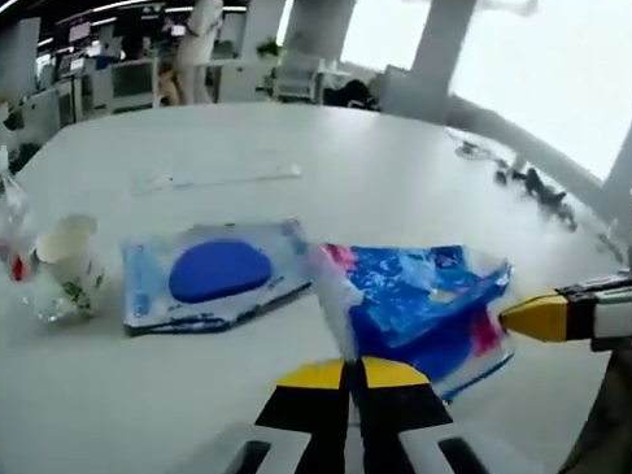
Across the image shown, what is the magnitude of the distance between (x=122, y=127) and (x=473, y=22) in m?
2.958

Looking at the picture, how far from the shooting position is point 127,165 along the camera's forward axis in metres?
0.437

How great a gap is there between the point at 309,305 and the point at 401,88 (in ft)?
4.388

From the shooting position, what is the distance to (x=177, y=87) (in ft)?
6.356

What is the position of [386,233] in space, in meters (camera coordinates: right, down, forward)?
(0.101, -0.006, 0.389)

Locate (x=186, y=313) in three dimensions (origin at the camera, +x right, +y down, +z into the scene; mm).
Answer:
(-120, 69, 225)

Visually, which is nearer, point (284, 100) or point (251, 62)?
point (251, 62)

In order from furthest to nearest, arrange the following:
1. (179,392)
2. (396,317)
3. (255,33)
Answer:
(255,33), (179,392), (396,317)

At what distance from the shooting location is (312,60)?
9.253ft

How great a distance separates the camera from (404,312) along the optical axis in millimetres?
128

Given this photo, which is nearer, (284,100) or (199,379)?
(199,379)

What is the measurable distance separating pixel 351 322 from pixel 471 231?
0.419 m

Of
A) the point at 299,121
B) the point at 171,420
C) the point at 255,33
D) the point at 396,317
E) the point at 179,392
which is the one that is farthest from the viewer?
the point at 255,33

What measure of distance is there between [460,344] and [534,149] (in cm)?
237.9

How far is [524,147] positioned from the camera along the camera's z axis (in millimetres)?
1704

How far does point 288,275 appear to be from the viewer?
0.924 feet

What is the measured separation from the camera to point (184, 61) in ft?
5.944

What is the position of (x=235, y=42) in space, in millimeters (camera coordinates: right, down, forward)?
(-1671, -3758, 4211)

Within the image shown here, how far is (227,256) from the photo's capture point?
286 millimetres

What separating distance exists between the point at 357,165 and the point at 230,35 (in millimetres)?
5411

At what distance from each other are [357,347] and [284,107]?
966mm

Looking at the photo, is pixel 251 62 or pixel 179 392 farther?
pixel 251 62

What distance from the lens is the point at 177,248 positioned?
28.1 centimetres
